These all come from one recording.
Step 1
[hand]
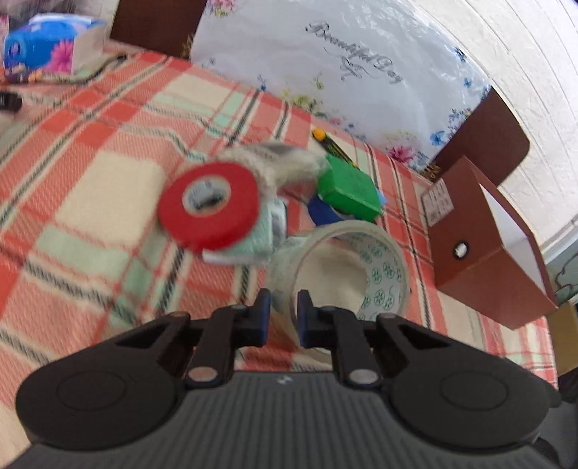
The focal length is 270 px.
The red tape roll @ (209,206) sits 176 mm from the camera.
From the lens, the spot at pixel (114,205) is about 165 mm away.
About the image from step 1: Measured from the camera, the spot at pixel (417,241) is 324 mm away.
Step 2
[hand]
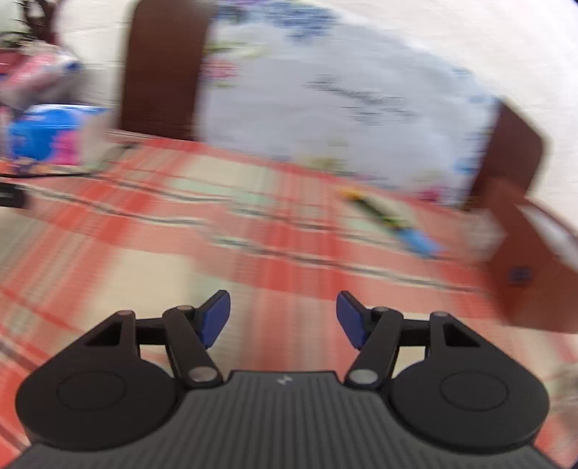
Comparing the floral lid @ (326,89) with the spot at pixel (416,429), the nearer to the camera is the spot at pixel (416,429).
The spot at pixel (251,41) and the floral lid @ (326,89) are 128 mm apart.
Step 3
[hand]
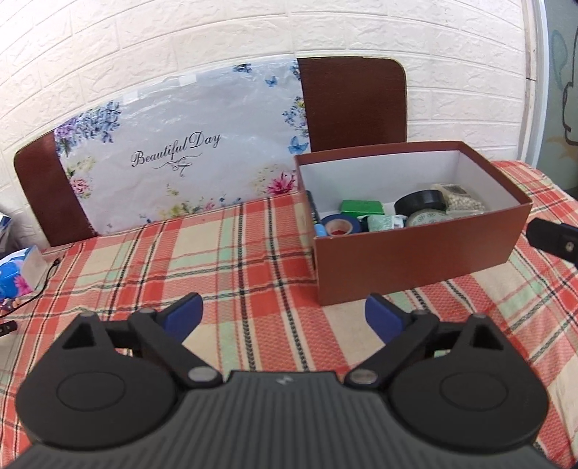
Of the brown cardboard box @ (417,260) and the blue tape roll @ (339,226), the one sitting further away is the blue tape roll.
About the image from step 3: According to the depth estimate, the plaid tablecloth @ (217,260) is 366 mm from the camera.
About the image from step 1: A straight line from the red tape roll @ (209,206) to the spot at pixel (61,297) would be 115 mm long.
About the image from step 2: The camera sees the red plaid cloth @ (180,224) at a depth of 219 mm.
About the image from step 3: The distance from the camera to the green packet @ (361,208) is 374 mm.
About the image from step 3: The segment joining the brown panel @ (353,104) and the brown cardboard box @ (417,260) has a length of 315 mm.
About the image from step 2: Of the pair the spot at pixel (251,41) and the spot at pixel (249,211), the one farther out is the spot at pixel (251,41).
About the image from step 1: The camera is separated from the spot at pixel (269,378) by 61 mm.
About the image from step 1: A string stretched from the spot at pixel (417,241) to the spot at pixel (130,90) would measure 395 mm.
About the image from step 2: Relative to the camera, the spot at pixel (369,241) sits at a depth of 275 mm.
